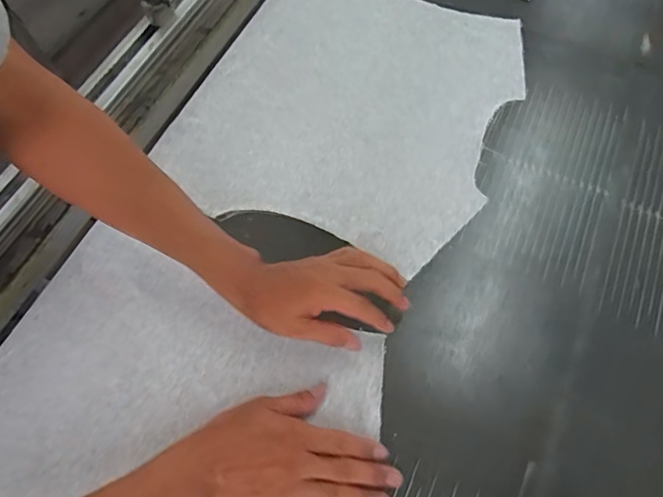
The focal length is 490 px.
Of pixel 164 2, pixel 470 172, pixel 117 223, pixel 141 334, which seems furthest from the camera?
pixel 164 2

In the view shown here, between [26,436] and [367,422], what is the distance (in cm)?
32.5

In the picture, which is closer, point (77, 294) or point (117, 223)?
point (117, 223)

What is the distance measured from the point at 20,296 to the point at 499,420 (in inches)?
21.23

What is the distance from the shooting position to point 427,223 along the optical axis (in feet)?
1.853

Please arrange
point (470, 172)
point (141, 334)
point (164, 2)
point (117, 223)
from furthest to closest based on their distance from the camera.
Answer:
point (164, 2) > point (470, 172) > point (141, 334) > point (117, 223)

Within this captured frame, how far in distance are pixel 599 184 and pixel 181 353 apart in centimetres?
51.9

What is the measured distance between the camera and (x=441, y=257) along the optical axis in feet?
1.805

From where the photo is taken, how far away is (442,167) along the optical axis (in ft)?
1.945

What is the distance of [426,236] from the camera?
562mm

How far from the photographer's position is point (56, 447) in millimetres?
490

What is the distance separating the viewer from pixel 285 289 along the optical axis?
1.526 ft

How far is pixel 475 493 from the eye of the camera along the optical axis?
1.488 feet

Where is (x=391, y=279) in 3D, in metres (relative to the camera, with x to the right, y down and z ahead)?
(0.061, 0.030, 0.493)

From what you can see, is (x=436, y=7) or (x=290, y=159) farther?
(x=436, y=7)

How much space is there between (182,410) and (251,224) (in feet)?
0.700

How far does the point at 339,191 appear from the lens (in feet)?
1.926

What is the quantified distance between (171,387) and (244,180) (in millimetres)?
246

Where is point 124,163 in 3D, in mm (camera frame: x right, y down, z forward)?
(-186, -78, 449)

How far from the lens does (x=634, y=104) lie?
0.650m

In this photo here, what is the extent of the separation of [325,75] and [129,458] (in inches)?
19.89

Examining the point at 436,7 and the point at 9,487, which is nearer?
the point at 9,487

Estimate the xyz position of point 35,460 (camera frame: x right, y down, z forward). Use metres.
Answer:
(-0.276, 0.197, 0.487)
